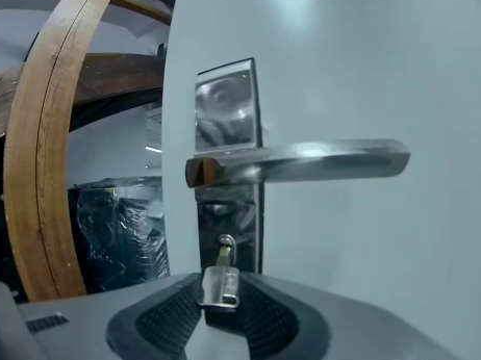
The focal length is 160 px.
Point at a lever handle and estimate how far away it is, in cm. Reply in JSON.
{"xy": [303, 161], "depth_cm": 7.0}
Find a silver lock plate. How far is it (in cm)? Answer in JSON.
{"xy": [228, 114], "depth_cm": 14.4}
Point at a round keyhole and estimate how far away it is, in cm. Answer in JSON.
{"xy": [224, 242], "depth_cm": 15.3}
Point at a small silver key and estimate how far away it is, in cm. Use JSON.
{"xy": [220, 284], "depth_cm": 10.1}
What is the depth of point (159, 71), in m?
0.759
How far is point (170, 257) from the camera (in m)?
0.194
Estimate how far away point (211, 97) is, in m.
0.150
